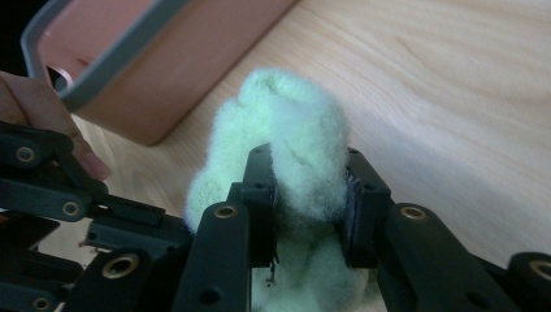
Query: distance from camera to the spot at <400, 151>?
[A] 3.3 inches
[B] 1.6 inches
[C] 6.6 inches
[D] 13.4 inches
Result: C
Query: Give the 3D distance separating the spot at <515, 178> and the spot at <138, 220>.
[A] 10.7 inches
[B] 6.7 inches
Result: B
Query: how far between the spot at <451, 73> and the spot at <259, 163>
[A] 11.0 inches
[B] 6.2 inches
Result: B
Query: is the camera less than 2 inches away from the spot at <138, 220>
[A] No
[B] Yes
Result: A
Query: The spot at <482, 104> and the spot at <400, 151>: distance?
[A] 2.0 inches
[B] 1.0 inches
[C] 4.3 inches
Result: A
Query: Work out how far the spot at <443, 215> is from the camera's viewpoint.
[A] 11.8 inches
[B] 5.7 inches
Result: B
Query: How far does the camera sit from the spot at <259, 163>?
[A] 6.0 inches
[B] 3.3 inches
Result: B
